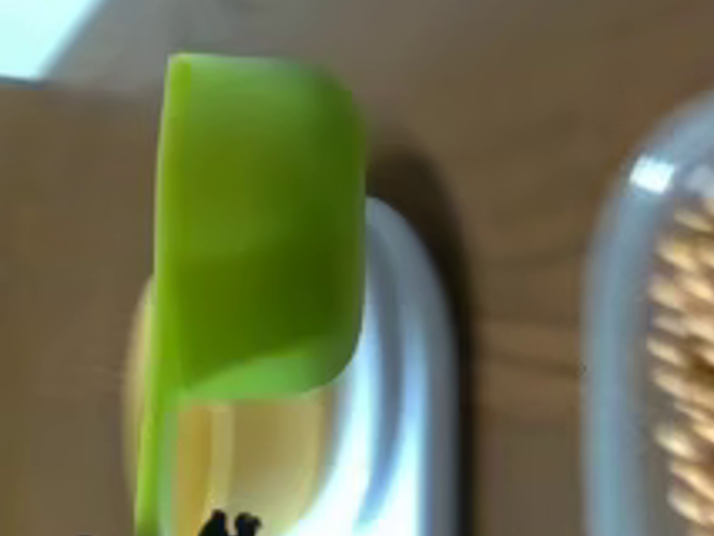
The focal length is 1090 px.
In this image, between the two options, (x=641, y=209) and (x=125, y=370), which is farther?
(x=125, y=370)

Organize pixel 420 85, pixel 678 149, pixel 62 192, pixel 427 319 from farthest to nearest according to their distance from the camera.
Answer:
pixel 62 192
pixel 420 85
pixel 427 319
pixel 678 149

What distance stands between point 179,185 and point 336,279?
0.065 feet

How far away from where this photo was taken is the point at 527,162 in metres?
0.38

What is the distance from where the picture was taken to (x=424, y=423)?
0.39m

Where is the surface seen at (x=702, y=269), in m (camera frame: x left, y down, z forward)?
(-0.062, 0.000, 0.220)

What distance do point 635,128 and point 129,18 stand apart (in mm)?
588

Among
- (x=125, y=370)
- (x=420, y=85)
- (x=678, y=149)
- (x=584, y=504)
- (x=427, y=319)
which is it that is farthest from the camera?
(x=125, y=370)

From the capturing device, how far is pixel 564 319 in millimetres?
358

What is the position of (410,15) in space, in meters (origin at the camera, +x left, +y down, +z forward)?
(-0.020, -0.103, 0.455)

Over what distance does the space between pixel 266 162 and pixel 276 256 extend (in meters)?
0.01

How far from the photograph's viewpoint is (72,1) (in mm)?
946

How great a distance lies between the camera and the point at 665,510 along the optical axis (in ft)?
0.73

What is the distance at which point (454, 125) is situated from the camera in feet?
1.38

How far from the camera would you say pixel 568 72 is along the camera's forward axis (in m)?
0.36

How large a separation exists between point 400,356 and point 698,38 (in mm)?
141

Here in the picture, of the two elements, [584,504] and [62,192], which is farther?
[62,192]

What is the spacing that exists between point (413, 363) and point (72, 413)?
603mm

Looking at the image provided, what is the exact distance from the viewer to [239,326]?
4.46 inches

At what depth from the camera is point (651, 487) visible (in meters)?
0.22

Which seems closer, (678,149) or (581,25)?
(678,149)

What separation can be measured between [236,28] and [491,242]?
28.8cm

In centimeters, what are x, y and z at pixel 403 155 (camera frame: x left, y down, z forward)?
(-1.7, -4.5, 45.0)
